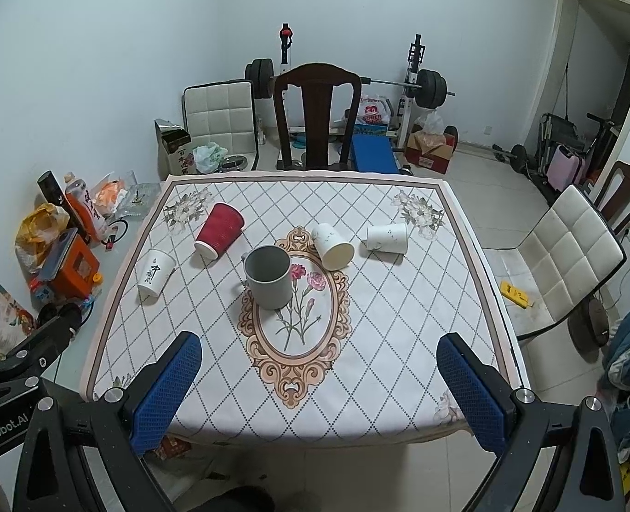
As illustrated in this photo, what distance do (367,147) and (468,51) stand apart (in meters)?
1.442

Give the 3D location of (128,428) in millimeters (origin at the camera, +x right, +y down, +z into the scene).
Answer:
(-58, 54, 62)

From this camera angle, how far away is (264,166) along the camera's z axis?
2191 millimetres

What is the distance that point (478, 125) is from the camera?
2369 millimetres

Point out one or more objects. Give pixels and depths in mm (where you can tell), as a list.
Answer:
- red paper cup (220, 231): 606 mm
- patterned cloth (412, 331): 523 mm
- grey mug (269, 276)
- white chair (564, 258)
- barbell rack (412, 88): 1879 mm

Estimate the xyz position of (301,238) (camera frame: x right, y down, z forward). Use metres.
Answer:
(-0.032, -0.042, 0.677)

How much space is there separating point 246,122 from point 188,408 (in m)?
1.427

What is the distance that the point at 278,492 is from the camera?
0.791 metres

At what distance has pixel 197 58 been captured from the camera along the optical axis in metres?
1.366

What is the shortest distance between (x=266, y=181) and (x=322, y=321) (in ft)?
1.562

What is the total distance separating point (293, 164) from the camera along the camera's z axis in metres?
1.494

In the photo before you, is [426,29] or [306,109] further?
[426,29]

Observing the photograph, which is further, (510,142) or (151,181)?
(510,142)

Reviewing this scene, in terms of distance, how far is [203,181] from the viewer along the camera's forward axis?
0.833m

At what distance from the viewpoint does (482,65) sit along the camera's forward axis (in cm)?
184.6

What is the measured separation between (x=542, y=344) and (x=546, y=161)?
212.9cm

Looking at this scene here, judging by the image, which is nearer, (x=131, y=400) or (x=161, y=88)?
(x=131, y=400)

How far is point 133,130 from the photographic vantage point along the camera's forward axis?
92.5cm
